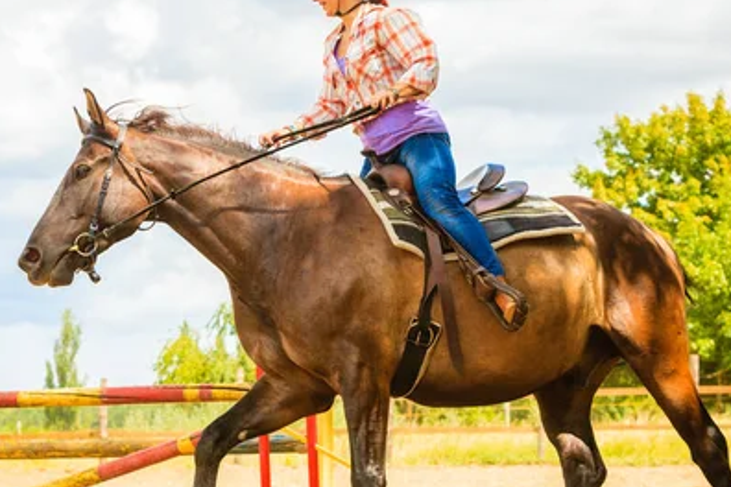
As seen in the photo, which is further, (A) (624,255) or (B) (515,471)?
(B) (515,471)

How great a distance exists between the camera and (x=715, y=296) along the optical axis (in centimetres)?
3288

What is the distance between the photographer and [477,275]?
642cm

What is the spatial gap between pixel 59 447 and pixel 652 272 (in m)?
4.33

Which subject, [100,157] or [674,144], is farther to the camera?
[674,144]

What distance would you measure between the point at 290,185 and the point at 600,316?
1.78 metres

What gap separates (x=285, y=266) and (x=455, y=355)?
926 mm

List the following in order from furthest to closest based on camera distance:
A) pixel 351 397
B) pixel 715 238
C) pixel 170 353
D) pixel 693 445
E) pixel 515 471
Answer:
1. pixel 715 238
2. pixel 170 353
3. pixel 515 471
4. pixel 693 445
5. pixel 351 397

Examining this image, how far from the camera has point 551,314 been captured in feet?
22.1

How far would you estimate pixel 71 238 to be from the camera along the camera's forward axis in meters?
6.12

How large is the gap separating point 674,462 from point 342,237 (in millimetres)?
14556

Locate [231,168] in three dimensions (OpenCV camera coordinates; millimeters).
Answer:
(-633, -354, 6433)

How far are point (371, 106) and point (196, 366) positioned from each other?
21.0 m

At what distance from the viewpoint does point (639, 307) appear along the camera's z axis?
7167 millimetres

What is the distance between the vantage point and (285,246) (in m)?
6.37

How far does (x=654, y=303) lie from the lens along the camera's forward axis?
722cm

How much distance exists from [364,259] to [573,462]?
180 cm

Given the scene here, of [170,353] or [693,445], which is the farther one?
[170,353]

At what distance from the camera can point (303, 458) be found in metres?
21.5

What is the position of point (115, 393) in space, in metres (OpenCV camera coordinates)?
(-1.55, 0.93, 8.40)

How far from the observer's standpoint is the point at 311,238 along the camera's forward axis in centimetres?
636

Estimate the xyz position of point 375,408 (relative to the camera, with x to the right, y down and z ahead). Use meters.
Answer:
(0.05, 0.75, 6.19)

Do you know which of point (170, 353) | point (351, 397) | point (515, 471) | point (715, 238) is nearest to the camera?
point (351, 397)
